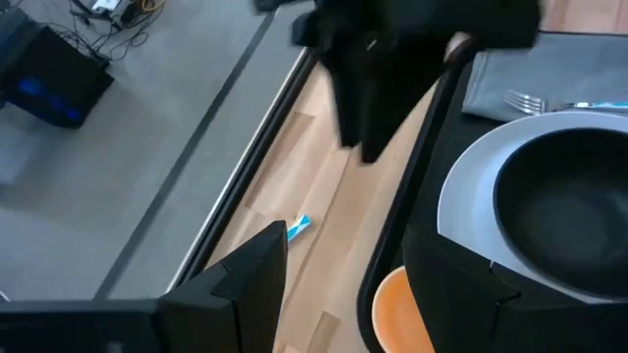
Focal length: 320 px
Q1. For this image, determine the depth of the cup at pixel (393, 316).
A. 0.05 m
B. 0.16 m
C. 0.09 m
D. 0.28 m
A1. D.

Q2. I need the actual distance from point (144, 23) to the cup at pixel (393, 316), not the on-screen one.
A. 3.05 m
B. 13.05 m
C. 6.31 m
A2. A.

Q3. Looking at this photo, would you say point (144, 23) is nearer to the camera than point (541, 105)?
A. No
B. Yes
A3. A.

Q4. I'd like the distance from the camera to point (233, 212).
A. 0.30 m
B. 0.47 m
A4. B.

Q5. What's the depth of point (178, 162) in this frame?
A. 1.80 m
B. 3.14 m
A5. A.

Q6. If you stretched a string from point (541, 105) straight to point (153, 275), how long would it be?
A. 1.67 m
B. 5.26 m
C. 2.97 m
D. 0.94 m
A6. A.

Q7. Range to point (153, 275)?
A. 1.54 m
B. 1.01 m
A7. A.

